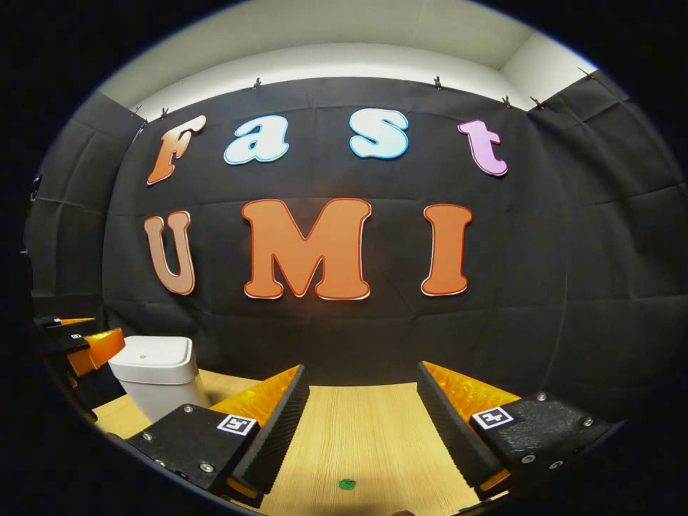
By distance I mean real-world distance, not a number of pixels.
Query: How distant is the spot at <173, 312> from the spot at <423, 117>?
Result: 1155 mm
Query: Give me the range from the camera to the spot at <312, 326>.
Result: 622 mm
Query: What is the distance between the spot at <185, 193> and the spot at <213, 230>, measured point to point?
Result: 191 mm
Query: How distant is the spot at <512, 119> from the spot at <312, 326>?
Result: 1342 mm
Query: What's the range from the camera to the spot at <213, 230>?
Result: 605 mm
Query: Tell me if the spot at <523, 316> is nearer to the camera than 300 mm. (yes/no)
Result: No
